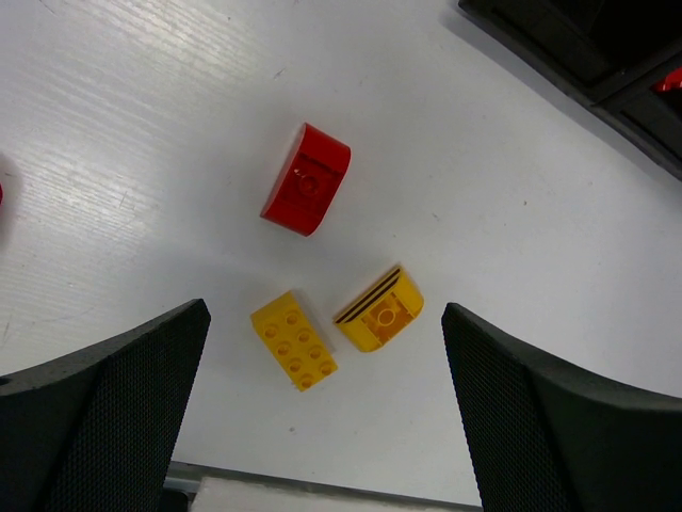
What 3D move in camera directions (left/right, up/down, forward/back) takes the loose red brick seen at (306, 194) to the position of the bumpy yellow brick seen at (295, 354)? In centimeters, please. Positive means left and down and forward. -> +1.0, +10.2, +3.5
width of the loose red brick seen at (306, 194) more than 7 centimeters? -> no
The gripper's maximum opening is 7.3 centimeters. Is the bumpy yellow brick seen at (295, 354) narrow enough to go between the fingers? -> yes
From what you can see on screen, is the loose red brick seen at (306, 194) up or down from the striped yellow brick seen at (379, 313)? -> up
